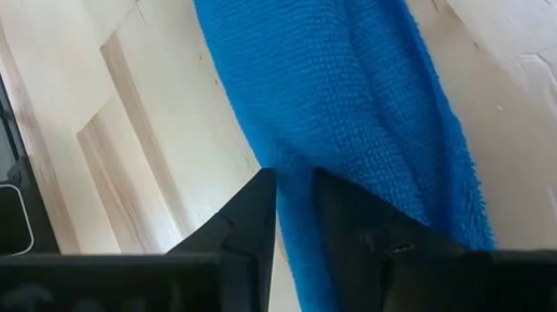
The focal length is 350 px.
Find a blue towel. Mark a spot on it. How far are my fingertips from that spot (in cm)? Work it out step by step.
Where the fingertips would meet: at (294, 178), depth ≈ 10.9 cm
Blue towel: at (328, 73), depth ≈ 9.4 cm
Ahead = object depth - fingertip depth = 9.4 - 10.9 = -1.5 cm
Right of the fingertips ≈ 0.8 cm
Down from the fingertips ≈ -3.1 cm
Total distance = √(ahead² + right² + down²) = √((-1.5)² + 0.8² + (-3.1)²) = 3.5 cm
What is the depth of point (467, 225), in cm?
8.6
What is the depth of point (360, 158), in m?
0.091
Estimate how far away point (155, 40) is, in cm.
15.3
